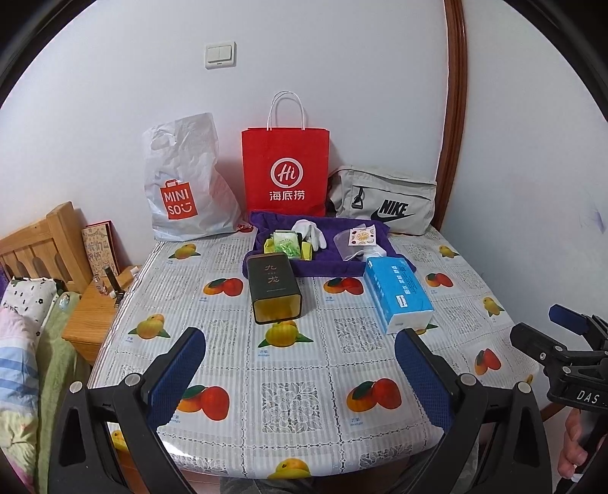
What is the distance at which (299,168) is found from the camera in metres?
0.582

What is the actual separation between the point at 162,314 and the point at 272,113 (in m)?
0.606

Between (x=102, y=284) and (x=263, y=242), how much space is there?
25.07 inches

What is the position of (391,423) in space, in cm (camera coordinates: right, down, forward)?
(12.6, 21.9, 24.9)

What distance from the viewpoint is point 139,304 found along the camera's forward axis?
397 mm

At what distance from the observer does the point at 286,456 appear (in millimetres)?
216

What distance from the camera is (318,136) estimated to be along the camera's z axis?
0.539 m

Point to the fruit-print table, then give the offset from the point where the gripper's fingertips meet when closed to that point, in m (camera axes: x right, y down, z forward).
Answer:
[288, 384], offset (-0.016, 0.137, 0.173)

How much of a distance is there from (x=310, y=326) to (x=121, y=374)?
0.346 meters

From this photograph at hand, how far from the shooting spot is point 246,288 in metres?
0.459

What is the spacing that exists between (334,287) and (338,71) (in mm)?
635

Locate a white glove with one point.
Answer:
(309,232)

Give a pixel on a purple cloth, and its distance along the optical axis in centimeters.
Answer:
[323,262], 48.3 centimeters

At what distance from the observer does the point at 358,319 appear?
410 mm

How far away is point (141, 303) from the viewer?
40.1 cm

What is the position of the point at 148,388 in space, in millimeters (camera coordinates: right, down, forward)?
(-54, 44, 61)

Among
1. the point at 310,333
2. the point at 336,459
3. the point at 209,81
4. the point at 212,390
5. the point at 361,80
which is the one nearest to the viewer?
the point at 336,459

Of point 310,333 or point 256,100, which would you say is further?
point 256,100

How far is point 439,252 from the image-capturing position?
0.607 meters

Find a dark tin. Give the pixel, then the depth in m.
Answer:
(273, 288), 0.373 m

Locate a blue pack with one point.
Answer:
[396,294]

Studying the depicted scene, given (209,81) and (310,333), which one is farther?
(209,81)
